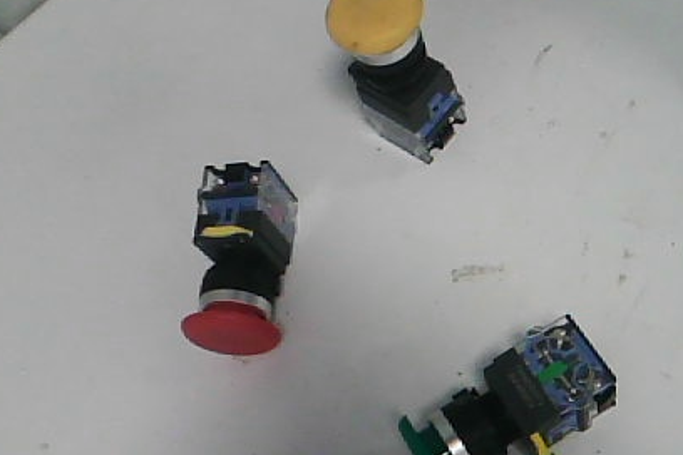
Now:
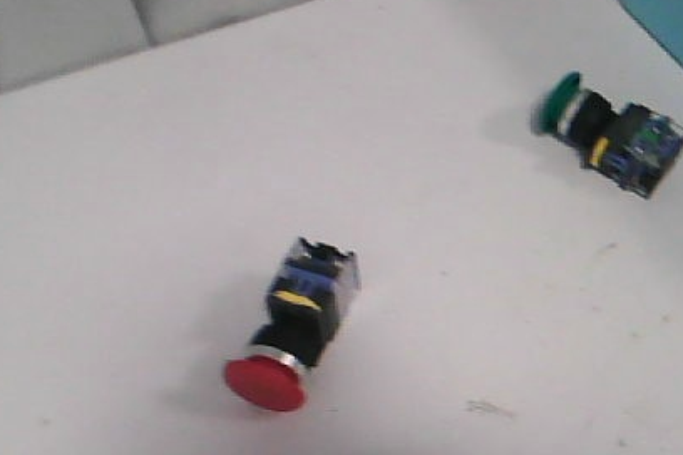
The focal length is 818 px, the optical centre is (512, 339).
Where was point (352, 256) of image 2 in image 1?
[267, 166]
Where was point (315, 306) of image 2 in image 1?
[246, 231]
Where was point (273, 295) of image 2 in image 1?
[201, 235]
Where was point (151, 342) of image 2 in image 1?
[111, 331]
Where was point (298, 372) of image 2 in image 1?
[260, 306]
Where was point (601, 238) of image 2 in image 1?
[535, 44]
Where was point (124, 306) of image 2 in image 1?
[73, 307]
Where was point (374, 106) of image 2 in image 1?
[247, 1]
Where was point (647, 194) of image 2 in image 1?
out of view
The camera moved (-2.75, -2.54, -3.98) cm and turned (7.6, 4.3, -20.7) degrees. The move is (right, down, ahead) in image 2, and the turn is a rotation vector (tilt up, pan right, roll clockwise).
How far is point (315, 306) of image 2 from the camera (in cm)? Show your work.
Match in image 1: (246, 231)
Lens distortion: small
Without the rotation = (246, 231) rotated by (-7.6, -4.3, 20.7) degrees = (220, 238)
Disparity in x = 220 − 315 = -95 px
Pixels from centre = 220 − 512 = -292 px
Depth = (focal length × move right − pixels from centre × move ahead) ÷ disparity = (818 × (-2.75) − (-292) × (-3.98)) ÷ (-95) = (-2249.5 − 1162.16) ÷ (-95) = -3411.66 ÷ (-95) = 35.9 cm
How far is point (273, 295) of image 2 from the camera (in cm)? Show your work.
Match in image 1: (201, 235)
Lens distortion: small
Without the rotation = (201, 235) rotated by (-7.6, -4.3, 20.7) degrees = (175, 225)
Disparity in x = 175 − 273 = -98 px
Pixels from centre = 175 − 512 = -337 px
Depth = (focal length × move right − pixels from centre × move ahead) ÷ disparity = (818 × (-2.75) − (-337) × (-3.98)) ÷ (-98) = (-2249.5 − 1341.26) ÷ (-98) = -3590.76 ÷ (-98) = 36.6 cm
